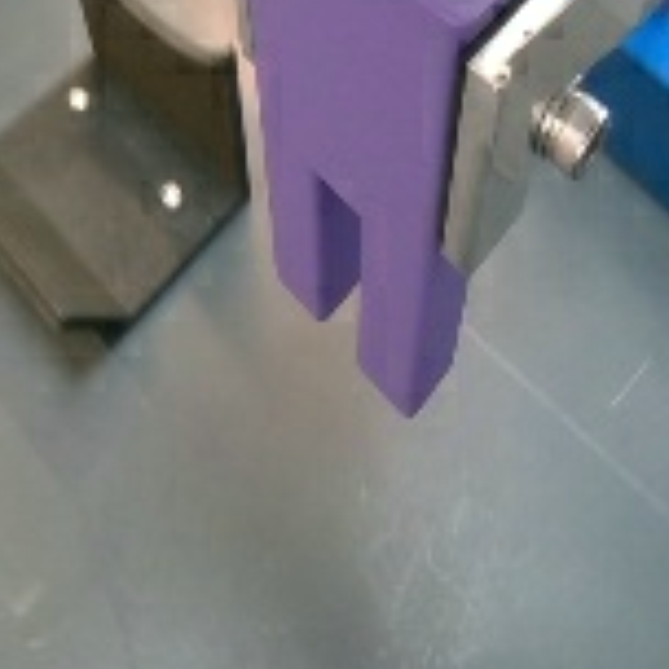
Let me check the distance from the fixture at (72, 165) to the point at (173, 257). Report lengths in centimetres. 7.2 cm
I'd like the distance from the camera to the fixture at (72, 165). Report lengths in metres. 0.346 m
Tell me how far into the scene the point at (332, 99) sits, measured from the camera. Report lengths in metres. 0.135 m
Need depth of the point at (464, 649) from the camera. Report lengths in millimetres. 263 mm
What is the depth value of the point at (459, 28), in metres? 0.102 m
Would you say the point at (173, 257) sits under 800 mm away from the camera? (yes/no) Yes
